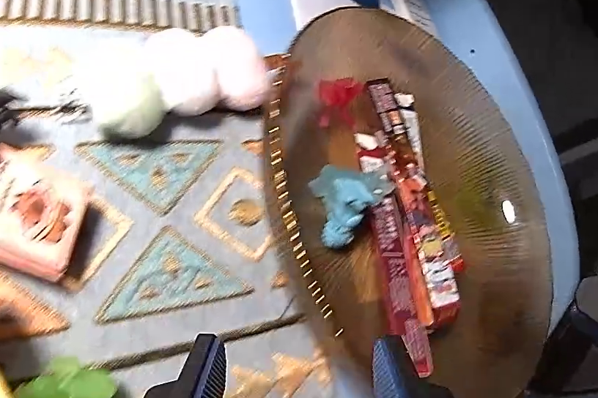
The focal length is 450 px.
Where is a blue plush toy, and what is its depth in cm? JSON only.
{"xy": [347, 194], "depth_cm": 27.6}
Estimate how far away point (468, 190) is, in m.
0.35
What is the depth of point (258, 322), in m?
0.24
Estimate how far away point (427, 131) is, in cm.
34.6
